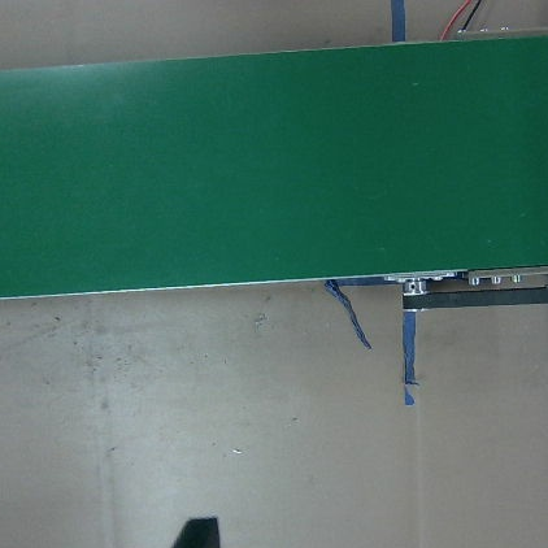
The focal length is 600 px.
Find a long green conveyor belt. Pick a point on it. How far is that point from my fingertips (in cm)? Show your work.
Where the fingertips would meet: pixel (400, 529), depth ~ 16.0 cm
Long green conveyor belt: pixel (407, 156), depth ~ 39.9 cm
Ahead = object depth - fingertip depth = 39.9 - 16.0 = 23.9 cm
Right of the fingertips ~ 2.2 cm
Down from the fingertips ~ -16.0 cm
Total distance = sqrt(ahead**2 + right**2 + down**2) = sqrt(23.9**2 + 2.2**2 + (-16.0)**2) = 28.8 cm
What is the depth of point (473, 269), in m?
0.400
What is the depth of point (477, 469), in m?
0.485
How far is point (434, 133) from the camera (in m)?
0.398
